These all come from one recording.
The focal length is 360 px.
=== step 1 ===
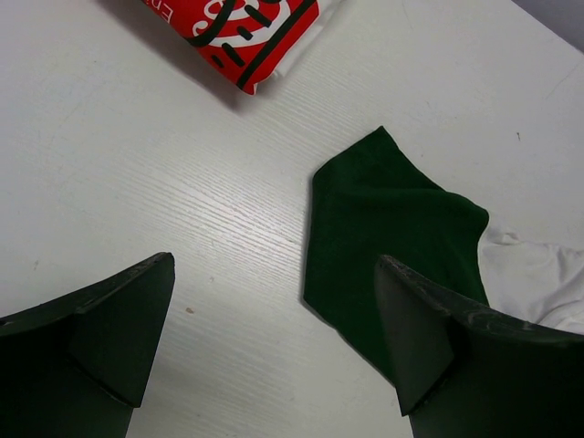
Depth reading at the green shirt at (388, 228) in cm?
33.8 cm
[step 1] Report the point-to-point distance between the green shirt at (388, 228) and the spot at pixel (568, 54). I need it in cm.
36.9 cm
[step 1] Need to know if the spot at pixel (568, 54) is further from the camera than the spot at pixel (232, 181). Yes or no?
Yes
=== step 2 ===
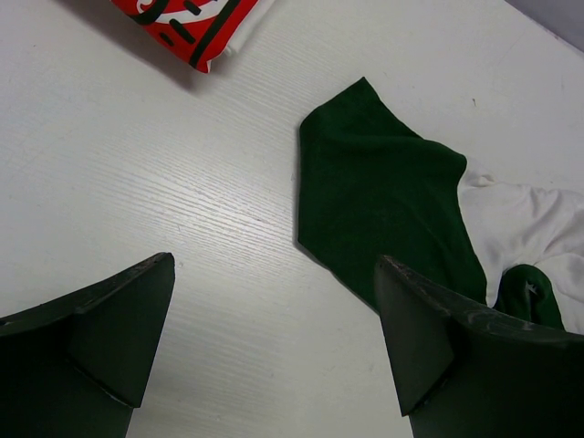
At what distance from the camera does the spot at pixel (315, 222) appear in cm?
32.3 cm
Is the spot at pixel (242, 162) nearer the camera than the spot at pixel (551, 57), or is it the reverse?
The spot at pixel (242, 162)
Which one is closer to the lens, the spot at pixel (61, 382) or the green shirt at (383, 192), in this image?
The spot at pixel (61, 382)
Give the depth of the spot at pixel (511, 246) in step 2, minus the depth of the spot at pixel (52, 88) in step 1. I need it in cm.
11.8 cm
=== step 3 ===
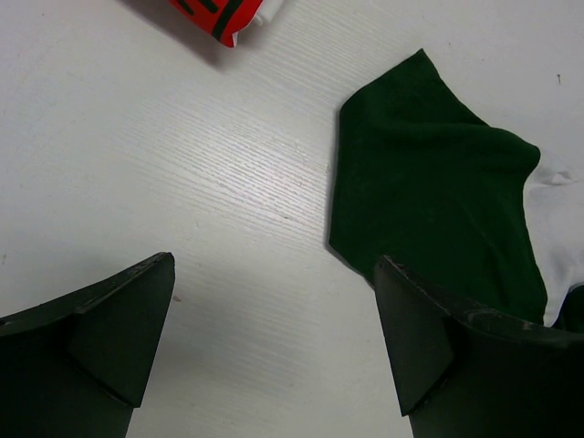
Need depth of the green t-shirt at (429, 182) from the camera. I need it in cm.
30.5 cm
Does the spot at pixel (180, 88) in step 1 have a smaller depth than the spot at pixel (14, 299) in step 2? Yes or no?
No
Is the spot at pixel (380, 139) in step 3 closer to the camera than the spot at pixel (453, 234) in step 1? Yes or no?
Yes
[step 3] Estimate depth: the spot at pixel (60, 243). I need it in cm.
24.2 cm
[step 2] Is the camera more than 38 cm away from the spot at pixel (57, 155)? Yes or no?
No
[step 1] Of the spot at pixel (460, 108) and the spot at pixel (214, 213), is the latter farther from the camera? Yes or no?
No
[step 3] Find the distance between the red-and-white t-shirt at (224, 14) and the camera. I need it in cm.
22.0 cm
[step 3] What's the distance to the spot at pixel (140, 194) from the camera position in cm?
25.4 cm
